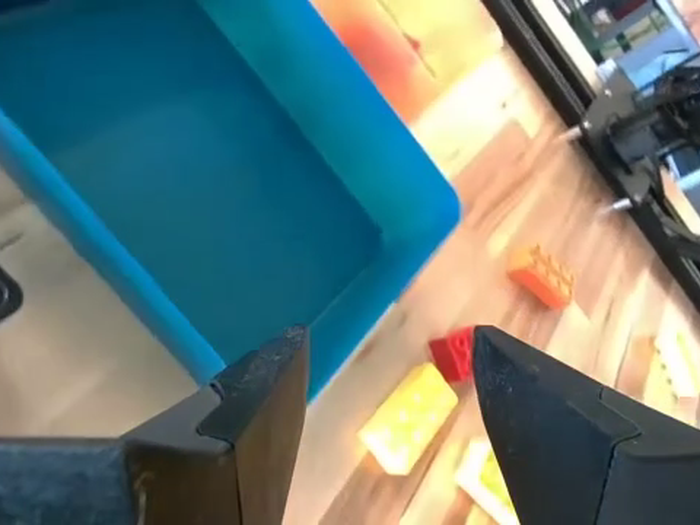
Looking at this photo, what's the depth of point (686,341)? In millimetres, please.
507
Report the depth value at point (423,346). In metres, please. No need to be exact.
0.33
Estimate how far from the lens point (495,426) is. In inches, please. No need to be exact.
4
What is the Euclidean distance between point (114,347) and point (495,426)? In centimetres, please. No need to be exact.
20
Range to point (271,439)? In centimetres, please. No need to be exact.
7
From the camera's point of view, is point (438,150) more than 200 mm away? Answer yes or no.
Yes.
